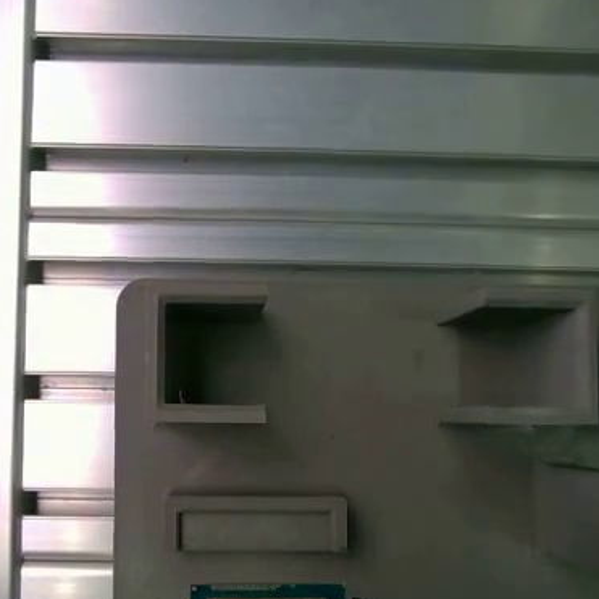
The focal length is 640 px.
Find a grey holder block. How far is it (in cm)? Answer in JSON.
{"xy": [527, 341], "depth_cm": 20.5}
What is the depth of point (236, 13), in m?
0.226
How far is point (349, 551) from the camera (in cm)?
21.3
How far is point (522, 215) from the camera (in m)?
0.226
